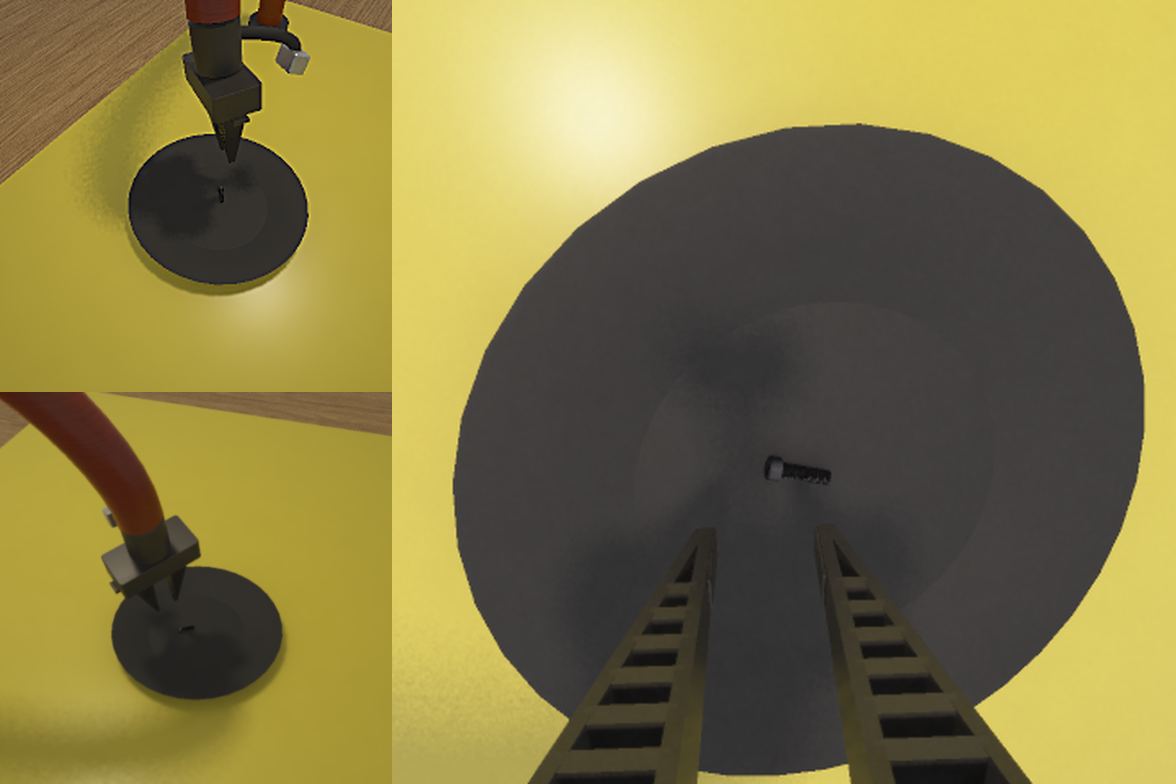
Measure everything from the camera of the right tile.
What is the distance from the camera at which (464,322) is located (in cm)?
15.7

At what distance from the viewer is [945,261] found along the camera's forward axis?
0.580 feet

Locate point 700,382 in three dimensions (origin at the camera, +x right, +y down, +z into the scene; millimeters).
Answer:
(-30, -3, 177)

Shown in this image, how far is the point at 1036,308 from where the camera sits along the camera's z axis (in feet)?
0.616

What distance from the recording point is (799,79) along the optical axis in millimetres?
158

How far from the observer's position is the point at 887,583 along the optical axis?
223mm

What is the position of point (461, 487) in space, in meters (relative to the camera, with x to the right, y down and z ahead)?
(-0.101, 0.030, 0.152)

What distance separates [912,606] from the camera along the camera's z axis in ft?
0.754

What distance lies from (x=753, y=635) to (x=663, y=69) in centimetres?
21.5

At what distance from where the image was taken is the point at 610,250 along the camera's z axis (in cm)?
14.4

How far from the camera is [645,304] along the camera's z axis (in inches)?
6.16

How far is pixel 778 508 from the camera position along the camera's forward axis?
0.200 metres

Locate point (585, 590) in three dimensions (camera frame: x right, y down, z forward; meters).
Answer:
(-0.074, 0.073, 0.183)
